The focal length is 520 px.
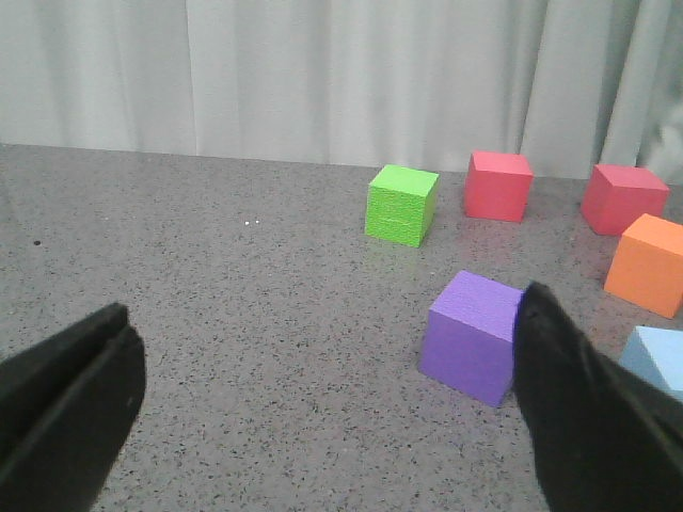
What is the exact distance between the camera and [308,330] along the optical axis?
16.69 inches

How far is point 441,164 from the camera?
2.395ft

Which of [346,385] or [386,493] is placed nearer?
[386,493]

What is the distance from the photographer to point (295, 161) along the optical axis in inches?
28.77

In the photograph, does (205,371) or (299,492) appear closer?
(299,492)

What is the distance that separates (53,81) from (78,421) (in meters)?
0.739

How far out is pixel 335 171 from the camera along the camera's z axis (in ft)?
2.322

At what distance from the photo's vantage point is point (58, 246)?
51.4cm

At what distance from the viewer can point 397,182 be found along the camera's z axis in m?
0.537

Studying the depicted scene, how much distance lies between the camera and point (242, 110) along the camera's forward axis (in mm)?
696

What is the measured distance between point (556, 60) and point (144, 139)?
0.545 m

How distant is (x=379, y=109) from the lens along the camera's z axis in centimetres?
69.6

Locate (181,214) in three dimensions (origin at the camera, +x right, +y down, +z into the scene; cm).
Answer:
(-17.8, -1.9, 58.1)

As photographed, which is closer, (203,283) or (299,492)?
(299,492)

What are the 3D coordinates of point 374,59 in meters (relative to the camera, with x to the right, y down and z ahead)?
(0.040, -0.220, 0.665)

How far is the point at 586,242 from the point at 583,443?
0.540 meters

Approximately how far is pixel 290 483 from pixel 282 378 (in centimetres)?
8.3

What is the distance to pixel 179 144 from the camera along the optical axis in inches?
28.58

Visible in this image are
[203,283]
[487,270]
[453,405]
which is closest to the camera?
[453,405]

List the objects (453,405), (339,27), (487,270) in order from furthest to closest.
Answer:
(339,27) → (487,270) → (453,405)

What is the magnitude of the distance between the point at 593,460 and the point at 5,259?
0.540 metres

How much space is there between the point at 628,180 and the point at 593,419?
1.855 ft

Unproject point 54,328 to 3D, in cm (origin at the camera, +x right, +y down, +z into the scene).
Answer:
(-22.4, 7.5, 41.2)
